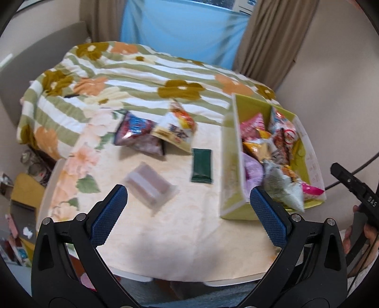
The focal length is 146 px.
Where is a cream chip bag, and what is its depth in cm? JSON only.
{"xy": [176, 129], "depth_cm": 34.0}
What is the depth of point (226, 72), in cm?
115.4
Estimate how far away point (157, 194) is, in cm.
27.4
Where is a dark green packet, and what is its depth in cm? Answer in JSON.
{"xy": [202, 165], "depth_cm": 36.4}
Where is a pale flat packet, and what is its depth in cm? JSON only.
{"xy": [152, 187], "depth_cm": 27.8}
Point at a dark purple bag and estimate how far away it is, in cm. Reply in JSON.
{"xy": [138, 134], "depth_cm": 30.9}
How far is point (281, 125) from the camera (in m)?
0.36
